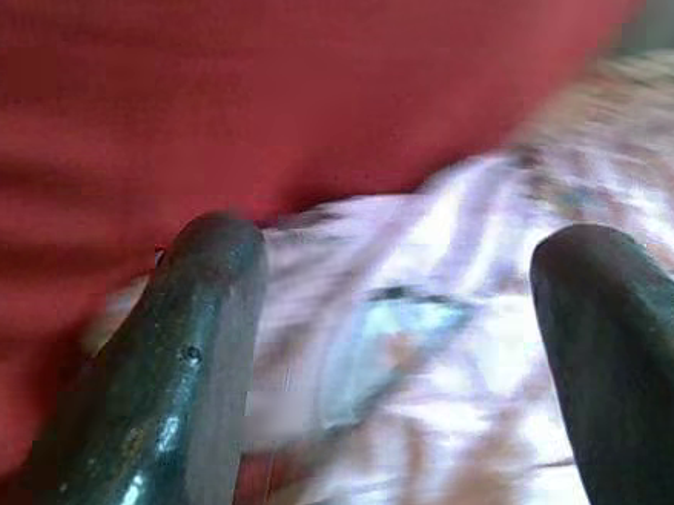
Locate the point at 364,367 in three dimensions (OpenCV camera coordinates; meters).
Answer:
(0.021, 0.084, 0.459)

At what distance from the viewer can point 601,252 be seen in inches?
3.52

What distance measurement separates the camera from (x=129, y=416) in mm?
60

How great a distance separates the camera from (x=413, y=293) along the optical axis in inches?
20.04

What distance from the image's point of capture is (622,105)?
101.2 cm

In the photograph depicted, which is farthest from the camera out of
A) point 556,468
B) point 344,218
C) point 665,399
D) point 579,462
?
point 344,218

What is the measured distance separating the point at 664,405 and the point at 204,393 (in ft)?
0.158

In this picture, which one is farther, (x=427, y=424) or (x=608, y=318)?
(x=427, y=424)

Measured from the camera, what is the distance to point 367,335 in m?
0.470

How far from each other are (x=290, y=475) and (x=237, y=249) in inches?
14.19

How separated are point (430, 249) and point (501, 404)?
0.495ft

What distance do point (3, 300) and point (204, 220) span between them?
10.64 inches

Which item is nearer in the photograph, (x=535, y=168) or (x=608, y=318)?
(x=608, y=318)

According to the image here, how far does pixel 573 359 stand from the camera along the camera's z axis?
89 millimetres

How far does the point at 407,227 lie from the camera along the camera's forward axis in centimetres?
55.9

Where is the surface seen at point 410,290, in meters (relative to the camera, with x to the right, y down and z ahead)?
(0.061, 0.031, 0.511)

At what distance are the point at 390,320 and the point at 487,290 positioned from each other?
122 mm

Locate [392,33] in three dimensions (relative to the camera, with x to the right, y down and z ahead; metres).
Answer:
(0.037, -0.148, 0.409)

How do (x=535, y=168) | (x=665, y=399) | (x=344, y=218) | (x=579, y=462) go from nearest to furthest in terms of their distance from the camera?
1. (x=665, y=399)
2. (x=579, y=462)
3. (x=344, y=218)
4. (x=535, y=168)

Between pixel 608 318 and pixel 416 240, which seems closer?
pixel 608 318

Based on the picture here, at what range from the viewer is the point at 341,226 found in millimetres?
539

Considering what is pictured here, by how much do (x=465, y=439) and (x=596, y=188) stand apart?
1.475 ft

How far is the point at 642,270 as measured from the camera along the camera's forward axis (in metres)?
0.081
